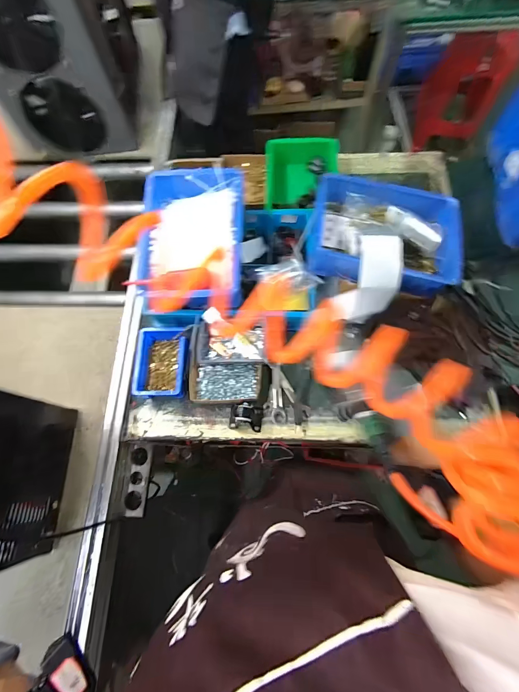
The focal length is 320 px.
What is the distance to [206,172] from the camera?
671 mm

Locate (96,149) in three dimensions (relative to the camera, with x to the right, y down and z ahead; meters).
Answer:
(-0.471, -0.567, 0.905)

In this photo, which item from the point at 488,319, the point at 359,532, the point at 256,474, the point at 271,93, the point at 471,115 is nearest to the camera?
the point at 359,532

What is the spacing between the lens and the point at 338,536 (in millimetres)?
270

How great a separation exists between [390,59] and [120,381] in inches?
69.91

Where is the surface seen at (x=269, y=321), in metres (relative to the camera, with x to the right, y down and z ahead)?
(0.021, -0.052, 0.678)

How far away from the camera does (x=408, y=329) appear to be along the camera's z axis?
68.3cm

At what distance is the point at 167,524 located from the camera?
3.718 feet

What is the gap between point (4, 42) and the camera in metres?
0.702

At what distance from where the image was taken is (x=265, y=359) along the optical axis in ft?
2.214

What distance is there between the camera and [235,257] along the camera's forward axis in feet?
2.123

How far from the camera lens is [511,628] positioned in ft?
0.591

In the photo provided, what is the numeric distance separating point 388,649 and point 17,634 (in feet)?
2.125

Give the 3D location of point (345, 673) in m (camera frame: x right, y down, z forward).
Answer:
(0.047, 0.179, 0.176)

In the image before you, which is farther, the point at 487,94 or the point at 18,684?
the point at 487,94

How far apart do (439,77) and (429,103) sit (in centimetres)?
11.8

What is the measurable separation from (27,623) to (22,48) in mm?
1176

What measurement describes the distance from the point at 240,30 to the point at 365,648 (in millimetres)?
1239

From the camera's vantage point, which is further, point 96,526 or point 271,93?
point 271,93

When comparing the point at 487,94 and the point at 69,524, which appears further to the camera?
the point at 487,94

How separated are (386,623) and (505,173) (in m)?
1.024

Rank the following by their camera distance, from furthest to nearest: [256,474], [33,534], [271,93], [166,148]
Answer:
1. [271,93]
2. [256,474]
3. [166,148]
4. [33,534]

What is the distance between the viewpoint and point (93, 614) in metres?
0.600
